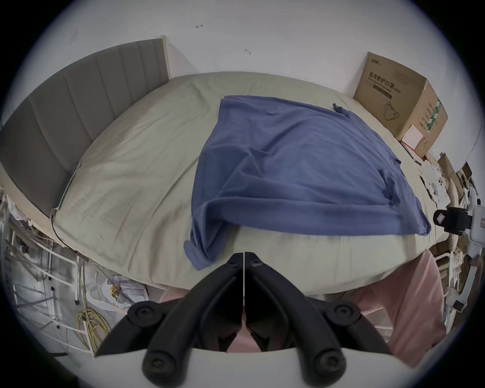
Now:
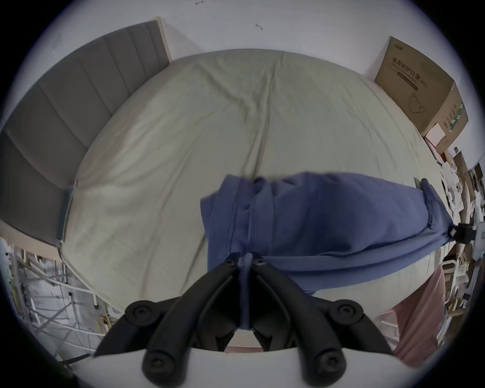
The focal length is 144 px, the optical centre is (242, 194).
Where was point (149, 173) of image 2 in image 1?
[143, 154]
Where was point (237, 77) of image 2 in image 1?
[220, 93]
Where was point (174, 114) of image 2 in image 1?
[168, 118]
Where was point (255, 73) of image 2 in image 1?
[235, 91]
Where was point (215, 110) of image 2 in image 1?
[198, 116]
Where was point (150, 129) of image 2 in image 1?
[148, 127]
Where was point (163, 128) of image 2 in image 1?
[158, 126]
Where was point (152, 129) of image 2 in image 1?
[149, 128]
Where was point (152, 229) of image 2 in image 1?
[138, 186]
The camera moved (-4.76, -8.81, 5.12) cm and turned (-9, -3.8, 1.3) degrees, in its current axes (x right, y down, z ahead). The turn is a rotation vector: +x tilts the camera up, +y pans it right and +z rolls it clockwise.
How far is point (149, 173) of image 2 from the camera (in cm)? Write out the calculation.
Same point in image 1: (143, 154)
Lens distortion: too large to triangulate
Estimated depth ≈ 20.2 cm
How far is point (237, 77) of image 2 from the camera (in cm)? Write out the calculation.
Same point in image 1: (220, 93)
Lens distortion: too large to triangulate
Estimated depth ≈ 33.6 cm
